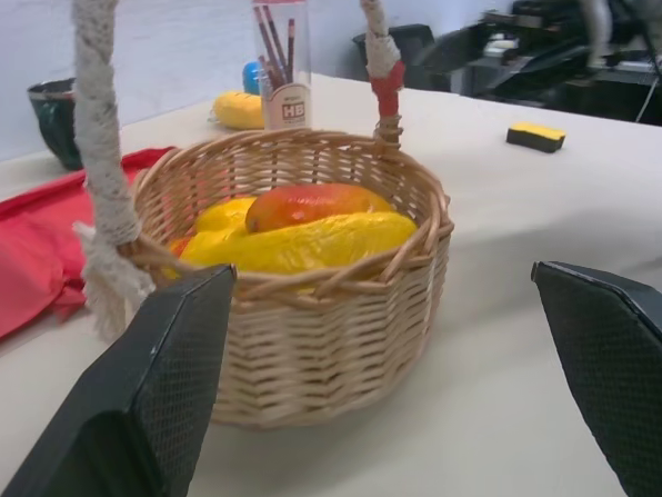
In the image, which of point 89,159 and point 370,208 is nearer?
point 89,159

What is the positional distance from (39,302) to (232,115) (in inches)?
17.17

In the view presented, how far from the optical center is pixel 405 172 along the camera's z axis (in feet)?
0.913

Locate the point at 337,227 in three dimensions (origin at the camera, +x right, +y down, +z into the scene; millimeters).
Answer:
(3, -11, 230)

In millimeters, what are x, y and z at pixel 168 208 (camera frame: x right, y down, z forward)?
(-104, -26, 282)

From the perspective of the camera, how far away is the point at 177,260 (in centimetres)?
17.5

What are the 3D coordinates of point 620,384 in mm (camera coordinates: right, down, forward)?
(47, 22, 71)

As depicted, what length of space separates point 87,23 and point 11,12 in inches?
22.08

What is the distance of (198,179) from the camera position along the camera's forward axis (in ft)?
0.989

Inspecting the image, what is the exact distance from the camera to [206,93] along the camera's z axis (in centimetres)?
78.1

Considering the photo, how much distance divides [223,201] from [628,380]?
0.282 metres

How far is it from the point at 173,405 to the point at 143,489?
0.038ft

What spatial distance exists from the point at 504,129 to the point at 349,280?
1.866 ft

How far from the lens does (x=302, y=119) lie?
21.79 inches

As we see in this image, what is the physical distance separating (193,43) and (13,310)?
57.8 cm

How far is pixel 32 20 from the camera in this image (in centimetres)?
56.1

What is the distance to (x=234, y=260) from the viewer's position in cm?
22.7

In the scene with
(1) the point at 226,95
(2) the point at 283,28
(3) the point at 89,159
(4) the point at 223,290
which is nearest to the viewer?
(4) the point at 223,290

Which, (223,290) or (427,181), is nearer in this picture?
(223,290)

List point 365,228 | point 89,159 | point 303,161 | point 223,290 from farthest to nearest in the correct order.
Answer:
point 303,161
point 365,228
point 89,159
point 223,290

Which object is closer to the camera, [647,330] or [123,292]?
[647,330]

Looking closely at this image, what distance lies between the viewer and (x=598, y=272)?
8.6 cm

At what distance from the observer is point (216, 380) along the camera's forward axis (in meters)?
0.086
